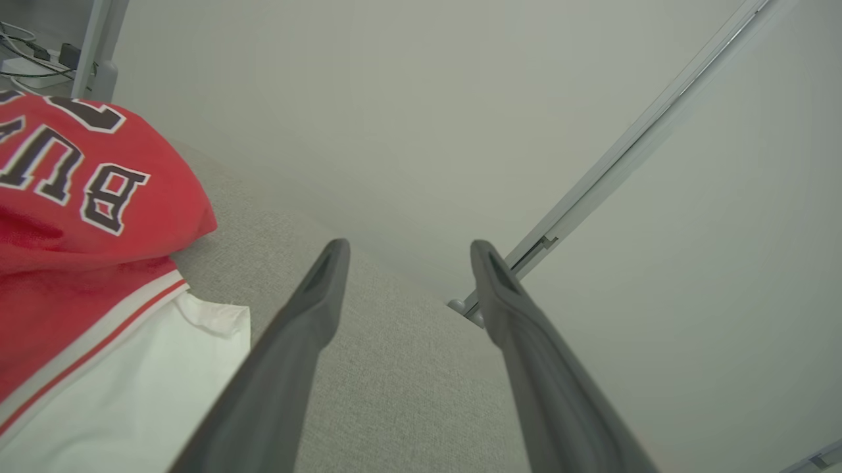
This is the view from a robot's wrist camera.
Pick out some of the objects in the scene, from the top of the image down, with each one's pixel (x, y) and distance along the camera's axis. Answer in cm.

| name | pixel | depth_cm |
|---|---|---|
| black power adapter | [69, 56] | 89.3 |
| white cloth | [136, 409] | 16.9 |

